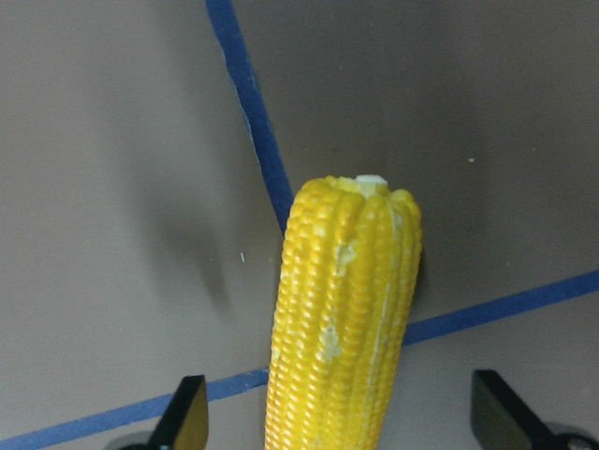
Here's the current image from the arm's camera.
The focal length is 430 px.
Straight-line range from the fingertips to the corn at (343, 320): 0.029 m.
